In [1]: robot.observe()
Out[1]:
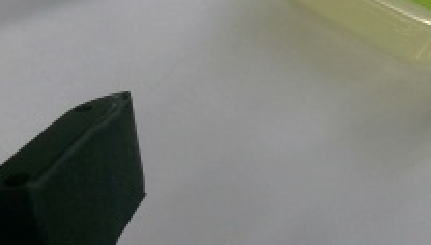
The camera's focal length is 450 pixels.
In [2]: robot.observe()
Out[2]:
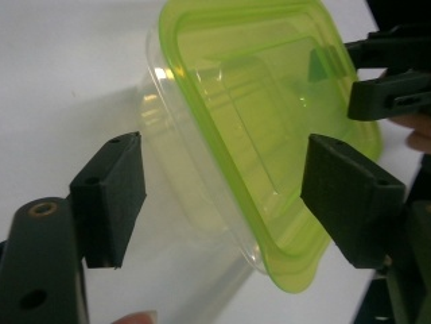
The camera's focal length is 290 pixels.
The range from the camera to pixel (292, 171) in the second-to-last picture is 170 millimetres.
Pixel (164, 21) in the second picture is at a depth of 97 millimetres.
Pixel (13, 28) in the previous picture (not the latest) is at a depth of 210 millimetres.
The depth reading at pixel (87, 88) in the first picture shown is 193 millimetres.
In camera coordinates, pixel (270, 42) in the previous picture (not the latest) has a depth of 199 millimetres.
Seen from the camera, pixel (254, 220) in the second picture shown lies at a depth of 98 millimetres.
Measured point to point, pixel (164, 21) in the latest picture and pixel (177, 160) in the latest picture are 66 millimetres apart.
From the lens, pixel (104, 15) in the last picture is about 137 millimetres away.
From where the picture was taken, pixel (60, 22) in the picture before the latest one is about 210 millimetres away.
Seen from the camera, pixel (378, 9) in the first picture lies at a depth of 203 millimetres.
